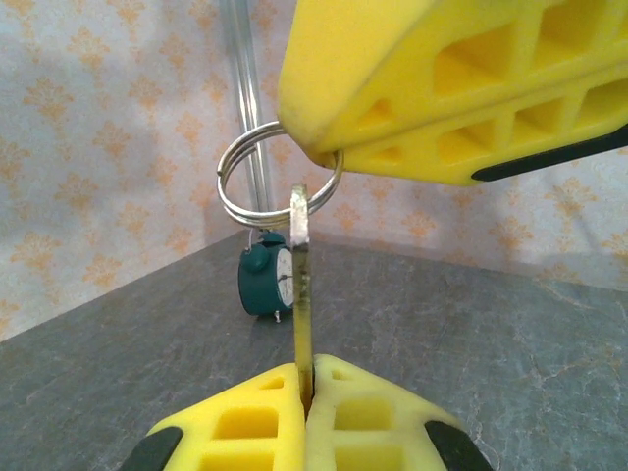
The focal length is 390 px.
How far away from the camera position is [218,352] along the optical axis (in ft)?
1.393

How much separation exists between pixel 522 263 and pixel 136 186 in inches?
24.08

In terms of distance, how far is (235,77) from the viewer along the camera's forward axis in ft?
2.442

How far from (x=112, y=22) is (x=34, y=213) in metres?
0.295

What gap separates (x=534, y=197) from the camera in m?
0.542

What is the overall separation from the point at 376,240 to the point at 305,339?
0.653 m

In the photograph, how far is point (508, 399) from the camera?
1.066 ft

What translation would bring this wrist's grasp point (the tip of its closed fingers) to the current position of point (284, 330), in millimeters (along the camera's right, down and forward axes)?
(-31, 76, 361)

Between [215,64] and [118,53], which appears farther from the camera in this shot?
[215,64]

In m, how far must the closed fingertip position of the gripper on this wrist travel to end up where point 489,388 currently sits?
0.308

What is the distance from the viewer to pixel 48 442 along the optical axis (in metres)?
0.328

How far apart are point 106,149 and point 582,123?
0.623 m

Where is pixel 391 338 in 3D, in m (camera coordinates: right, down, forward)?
(0.089, 0.111, 0.421)

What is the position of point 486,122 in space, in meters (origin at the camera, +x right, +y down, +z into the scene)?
(0.029, -0.018, 0.062)

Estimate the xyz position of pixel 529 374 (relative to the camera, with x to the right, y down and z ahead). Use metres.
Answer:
(0.201, 0.126, 0.350)

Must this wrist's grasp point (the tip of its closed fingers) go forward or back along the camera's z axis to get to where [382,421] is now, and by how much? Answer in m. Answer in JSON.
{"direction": "back", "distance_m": 0.022}

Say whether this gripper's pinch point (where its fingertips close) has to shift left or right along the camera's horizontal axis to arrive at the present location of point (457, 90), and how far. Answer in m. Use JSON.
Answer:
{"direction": "right", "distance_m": 0.020}

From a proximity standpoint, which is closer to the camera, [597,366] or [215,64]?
[597,366]

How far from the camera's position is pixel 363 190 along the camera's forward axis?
27.51 inches

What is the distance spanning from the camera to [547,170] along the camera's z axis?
1.710ft

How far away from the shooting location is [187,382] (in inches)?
15.10

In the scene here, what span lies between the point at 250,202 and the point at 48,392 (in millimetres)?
519

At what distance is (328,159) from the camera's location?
64 millimetres

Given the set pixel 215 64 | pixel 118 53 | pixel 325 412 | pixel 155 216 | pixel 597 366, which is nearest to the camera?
pixel 325 412

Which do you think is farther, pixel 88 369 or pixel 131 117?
pixel 131 117

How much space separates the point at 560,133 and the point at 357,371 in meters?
0.060

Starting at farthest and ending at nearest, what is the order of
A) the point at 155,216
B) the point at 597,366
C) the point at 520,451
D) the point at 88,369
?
the point at 155,216
the point at 88,369
the point at 597,366
the point at 520,451
